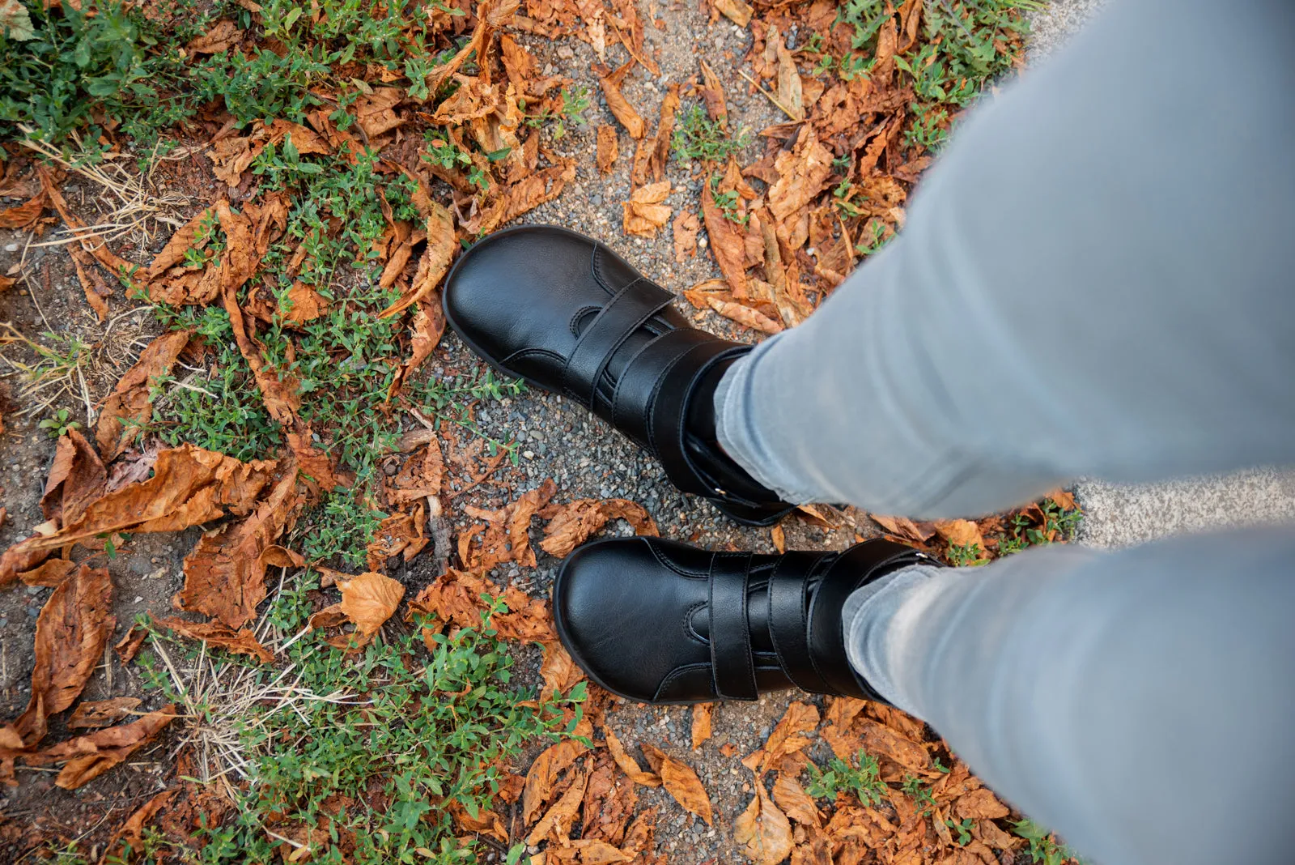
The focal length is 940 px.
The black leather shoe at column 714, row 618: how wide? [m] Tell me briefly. Around 0.094 m, I'd say.
